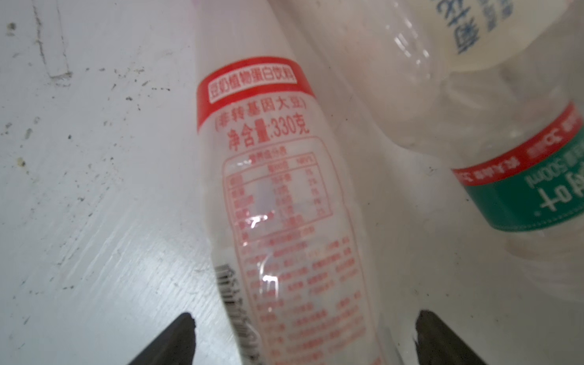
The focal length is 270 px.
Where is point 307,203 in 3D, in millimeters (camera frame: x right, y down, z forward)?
(5, 6, 77)

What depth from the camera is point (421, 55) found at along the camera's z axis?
0.07 m

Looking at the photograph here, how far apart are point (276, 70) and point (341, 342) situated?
80mm

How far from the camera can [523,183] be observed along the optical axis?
3.26 inches

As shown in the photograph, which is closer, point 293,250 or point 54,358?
point 293,250

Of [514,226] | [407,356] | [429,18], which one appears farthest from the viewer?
[407,356]

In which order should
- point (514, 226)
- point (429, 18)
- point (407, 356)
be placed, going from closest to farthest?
point (429, 18) → point (514, 226) → point (407, 356)

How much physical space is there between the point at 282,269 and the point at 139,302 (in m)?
0.10

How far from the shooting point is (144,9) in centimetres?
13.6

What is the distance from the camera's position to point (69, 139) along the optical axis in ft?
0.45

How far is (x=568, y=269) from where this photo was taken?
0.296ft

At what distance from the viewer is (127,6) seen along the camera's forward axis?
5.38 inches

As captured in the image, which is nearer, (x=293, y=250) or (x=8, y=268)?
(x=293, y=250)

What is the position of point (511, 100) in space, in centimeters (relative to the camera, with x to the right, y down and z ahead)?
(6.6, -2.3, 7.5)

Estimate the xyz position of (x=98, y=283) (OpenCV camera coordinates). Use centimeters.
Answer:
(-9.4, 4.6, 13.5)

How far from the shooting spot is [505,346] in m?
0.12

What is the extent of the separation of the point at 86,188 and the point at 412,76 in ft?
0.50

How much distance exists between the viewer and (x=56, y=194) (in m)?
0.14

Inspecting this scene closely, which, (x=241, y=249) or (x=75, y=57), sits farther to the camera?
(x=75, y=57)

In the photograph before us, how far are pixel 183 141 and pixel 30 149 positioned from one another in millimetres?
76

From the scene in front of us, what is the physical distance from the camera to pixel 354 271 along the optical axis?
0.244 ft

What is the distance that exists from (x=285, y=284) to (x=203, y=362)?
0.09m

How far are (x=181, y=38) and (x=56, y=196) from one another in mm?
96
